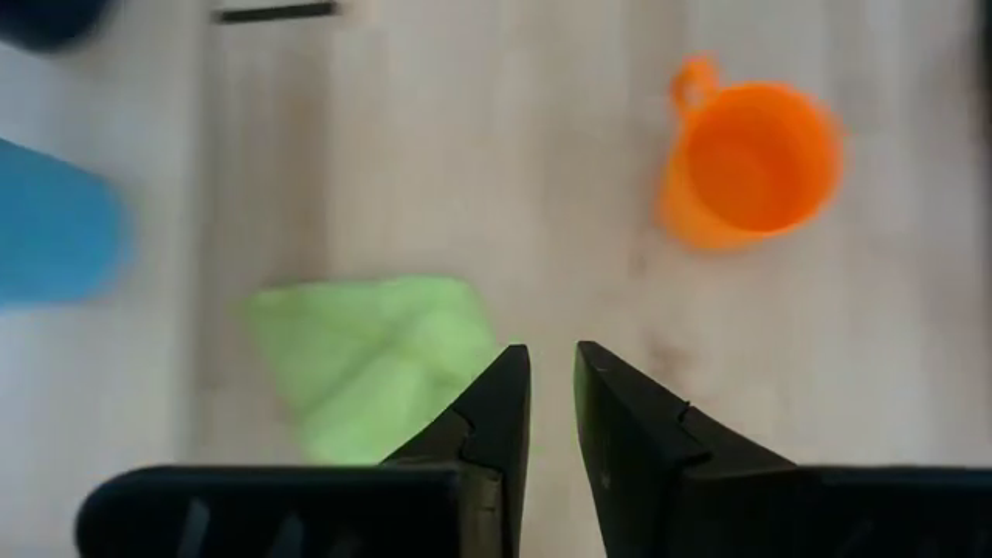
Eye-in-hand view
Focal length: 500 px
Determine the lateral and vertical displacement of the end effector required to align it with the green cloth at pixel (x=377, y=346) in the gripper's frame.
Left by 4.1 inches / down by 4.6 inches.

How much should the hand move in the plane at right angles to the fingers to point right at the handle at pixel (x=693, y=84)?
Right by 4.3 inches / up by 2.6 inches.

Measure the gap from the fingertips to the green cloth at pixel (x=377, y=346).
11.3 inches.

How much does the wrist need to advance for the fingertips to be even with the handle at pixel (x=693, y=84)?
9.3 inches.

